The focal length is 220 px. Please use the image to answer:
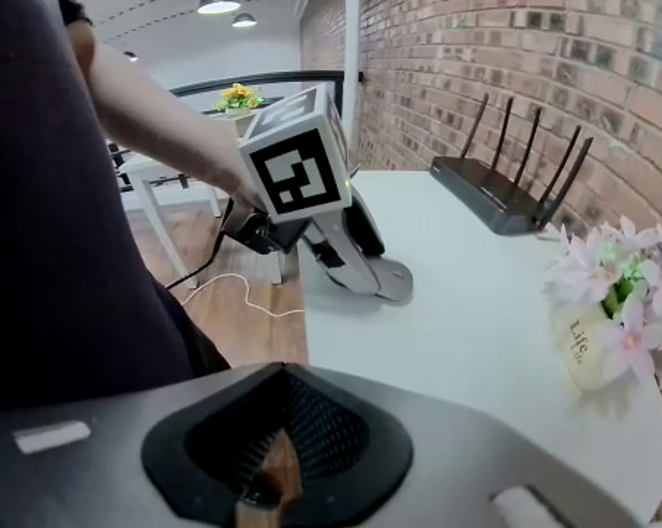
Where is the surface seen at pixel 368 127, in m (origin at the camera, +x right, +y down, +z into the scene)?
(0.299, -0.974, 1.461)

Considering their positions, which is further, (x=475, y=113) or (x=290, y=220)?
(x=475, y=113)

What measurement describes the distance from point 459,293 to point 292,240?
0.226 m

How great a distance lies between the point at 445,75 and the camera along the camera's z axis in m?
0.649

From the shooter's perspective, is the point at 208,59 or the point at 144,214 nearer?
the point at 144,214

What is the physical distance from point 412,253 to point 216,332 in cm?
98.2

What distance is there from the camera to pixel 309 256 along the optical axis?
29.7 centimetres

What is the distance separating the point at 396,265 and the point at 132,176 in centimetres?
91.6

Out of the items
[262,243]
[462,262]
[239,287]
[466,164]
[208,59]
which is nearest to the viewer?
[262,243]

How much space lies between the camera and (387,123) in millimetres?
1184

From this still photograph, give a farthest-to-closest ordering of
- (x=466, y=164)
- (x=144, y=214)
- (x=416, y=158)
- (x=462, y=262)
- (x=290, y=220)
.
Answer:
1. (x=144, y=214)
2. (x=416, y=158)
3. (x=466, y=164)
4. (x=462, y=262)
5. (x=290, y=220)

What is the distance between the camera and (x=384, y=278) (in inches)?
10.17

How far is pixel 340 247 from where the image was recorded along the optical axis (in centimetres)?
19.1

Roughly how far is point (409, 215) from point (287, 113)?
0.307m

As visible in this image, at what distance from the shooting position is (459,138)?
27.35 inches

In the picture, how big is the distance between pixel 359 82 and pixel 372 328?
1836 mm

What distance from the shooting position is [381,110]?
1.220 metres

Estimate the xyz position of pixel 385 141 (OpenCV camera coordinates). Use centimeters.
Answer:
(35.4, -73.7, 124.8)

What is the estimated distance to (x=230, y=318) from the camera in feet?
3.325

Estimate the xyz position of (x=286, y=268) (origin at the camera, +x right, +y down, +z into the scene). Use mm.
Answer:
(-261, 27, 1282)

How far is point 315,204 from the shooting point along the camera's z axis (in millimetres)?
150

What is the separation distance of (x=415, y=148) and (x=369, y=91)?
0.726 meters
